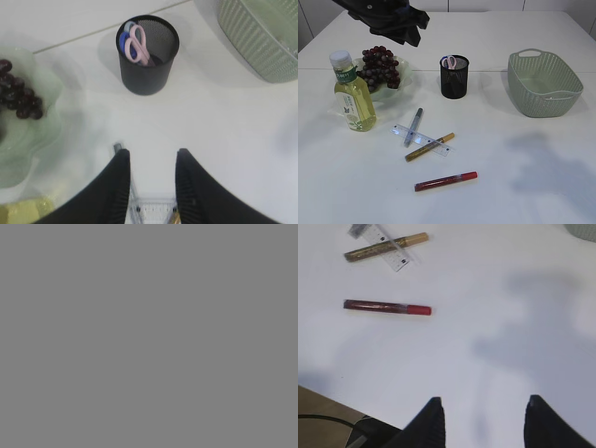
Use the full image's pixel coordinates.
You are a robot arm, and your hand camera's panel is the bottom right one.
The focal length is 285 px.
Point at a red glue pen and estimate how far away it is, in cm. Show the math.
Pixel: (387, 307)
Edges: (343, 304), (432, 311)
Apparent size = sqrt((432 - 343)^2 + (311 - 304)^2) = 89 px
Real size: about 13.3 cm
Depth = focal length * real size / apparent size = 285 * 13.3 / 89 = 42.6 cm
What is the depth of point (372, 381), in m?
0.409
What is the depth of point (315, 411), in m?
1.209
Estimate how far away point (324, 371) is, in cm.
41.9
